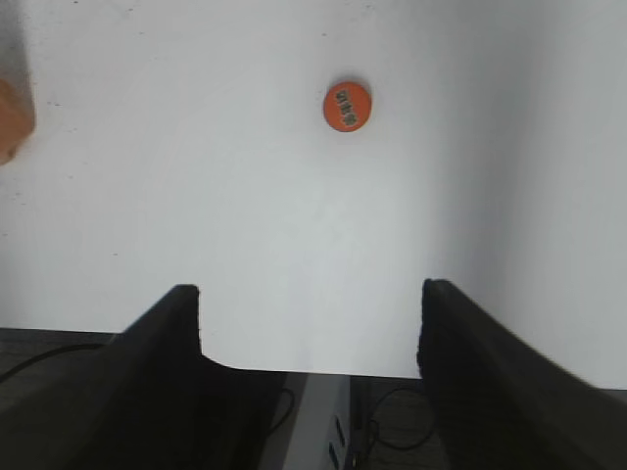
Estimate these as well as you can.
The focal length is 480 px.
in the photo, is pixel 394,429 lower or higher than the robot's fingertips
Pixel 394,429 is lower in the photo.
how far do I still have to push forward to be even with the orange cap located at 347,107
Roughly 176 millimetres ahead of the tips.
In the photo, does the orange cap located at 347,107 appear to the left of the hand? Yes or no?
no
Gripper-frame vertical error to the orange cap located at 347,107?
Estimate: 17 millimetres up.
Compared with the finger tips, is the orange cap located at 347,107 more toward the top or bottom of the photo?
The orange cap located at 347,107 is closer to the top edge than the finger tips.
